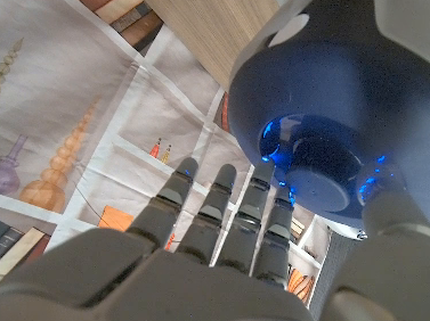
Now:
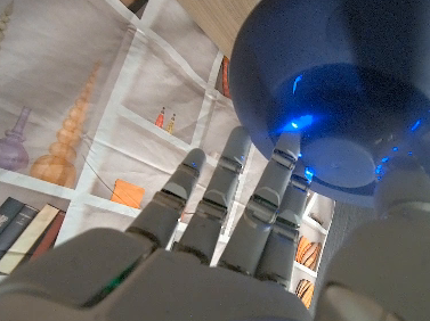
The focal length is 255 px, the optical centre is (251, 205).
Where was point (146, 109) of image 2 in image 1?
[142, 140]
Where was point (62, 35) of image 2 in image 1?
[66, 70]
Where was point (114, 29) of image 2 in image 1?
[117, 65]
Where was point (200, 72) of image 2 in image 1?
[199, 106]
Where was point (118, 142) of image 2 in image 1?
[110, 170]
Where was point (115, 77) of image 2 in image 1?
[114, 109]
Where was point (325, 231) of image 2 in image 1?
[319, 265]
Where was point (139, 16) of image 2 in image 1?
[143, 54]
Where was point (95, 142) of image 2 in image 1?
[87, 170]
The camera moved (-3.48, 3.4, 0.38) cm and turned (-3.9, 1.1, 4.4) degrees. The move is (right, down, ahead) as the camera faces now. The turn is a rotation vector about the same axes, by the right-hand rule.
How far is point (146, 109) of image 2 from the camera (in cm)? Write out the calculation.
In image 1: (142, 140)
Lens distortion: small, but non-square pixels can throw off triangulation
Depth ≈ 50.0 cm
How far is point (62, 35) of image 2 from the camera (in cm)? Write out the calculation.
In image 1: (66, 70)
Lens distortion: small, but non-square pixels can throw off triangulation
Depth ≈ 39.3 cm
